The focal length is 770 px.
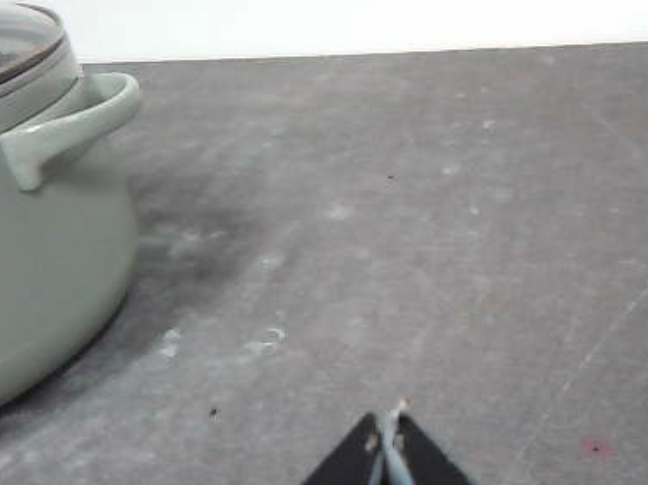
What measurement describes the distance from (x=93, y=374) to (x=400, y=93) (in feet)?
1.275

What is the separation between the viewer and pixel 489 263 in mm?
406

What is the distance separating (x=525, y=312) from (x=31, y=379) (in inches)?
8.79

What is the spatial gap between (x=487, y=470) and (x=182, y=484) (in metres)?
0.117

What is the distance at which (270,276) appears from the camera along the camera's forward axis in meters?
0.427

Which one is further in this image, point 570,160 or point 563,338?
point 570,160

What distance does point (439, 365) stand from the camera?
33.7 centimetres

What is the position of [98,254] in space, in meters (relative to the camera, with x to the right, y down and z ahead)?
(-0.102, 0.006, 0.361)

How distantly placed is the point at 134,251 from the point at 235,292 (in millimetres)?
55

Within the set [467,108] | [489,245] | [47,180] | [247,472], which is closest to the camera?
[247,472]

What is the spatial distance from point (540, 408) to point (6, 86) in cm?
24.7

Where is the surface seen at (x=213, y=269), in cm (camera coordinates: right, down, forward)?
(-6.2, 1.6, 44.1)

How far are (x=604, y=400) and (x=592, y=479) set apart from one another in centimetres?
4.3

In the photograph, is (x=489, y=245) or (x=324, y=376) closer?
(x=324, y=376)

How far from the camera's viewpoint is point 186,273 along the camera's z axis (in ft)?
1.455

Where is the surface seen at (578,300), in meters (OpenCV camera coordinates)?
(0.123, 0.028, 0.364)

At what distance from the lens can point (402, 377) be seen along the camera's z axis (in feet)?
1.095

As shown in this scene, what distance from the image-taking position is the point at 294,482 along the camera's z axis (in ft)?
0.952

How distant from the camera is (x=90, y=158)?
0.354 m

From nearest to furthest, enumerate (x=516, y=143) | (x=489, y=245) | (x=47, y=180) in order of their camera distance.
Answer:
1. (x=47, y=180)
2. (x=489, y=245)
3. (x=516, y=143)

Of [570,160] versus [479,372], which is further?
[570,160]

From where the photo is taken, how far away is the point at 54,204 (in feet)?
1.087

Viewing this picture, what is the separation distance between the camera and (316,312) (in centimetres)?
38.9
